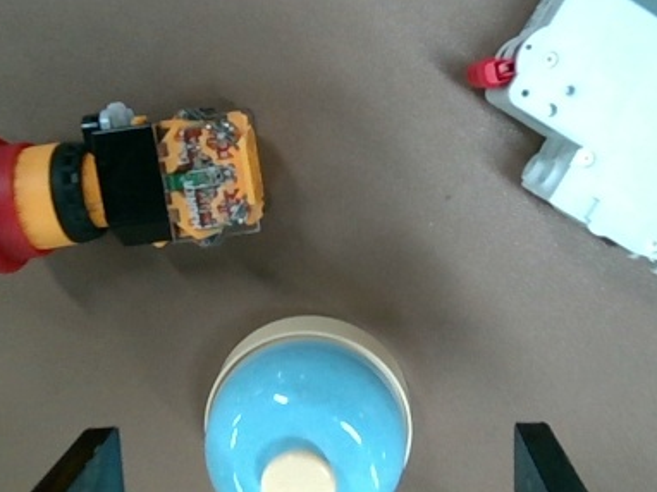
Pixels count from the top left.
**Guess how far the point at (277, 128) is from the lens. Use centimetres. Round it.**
The point at (277, 128) sits about 20 cm away.

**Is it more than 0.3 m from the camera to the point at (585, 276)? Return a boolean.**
False

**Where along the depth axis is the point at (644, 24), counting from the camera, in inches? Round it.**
Estimated at 6 in.

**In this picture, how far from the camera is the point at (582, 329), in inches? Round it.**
The point at (582, 329) sits about 8 in away.

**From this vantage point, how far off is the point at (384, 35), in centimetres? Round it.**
The depth is 19 cm.

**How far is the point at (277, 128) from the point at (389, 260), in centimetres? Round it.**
My estimate is 5 cm.

